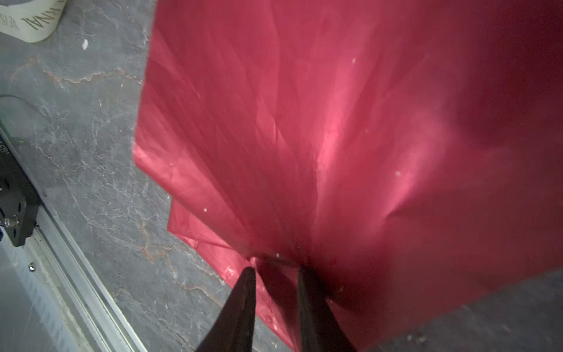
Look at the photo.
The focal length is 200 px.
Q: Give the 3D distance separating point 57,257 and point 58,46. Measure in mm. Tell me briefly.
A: The real-world distance between point 57,257 and point 58,46 is approximately 189 millimetres.
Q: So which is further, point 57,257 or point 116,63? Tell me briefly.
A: Looking at point 57,257 and point 116,63, the one further back is point 57,257.
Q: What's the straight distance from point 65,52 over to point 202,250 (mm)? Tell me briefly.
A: The vector from point 65,52 to point 202,250 has a length of 200 millimetres.
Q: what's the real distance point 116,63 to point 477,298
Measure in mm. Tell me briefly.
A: The direct distance between point 116,63 and point 477,298 works out to 233 millimetres.
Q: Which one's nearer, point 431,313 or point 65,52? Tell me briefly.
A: Between point 431,313 and point 65,52, the one more in the foreground is point 431,313.
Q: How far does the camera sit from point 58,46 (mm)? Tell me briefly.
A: Looking through the camera, point 58,46 is about 172 millimetres away.
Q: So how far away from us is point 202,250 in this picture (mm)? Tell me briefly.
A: Point 202,250 has a depth from the camera of 122 millimetres.
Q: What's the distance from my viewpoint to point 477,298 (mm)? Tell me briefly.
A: Point 477,298 sits 72 millimetres from the camera.
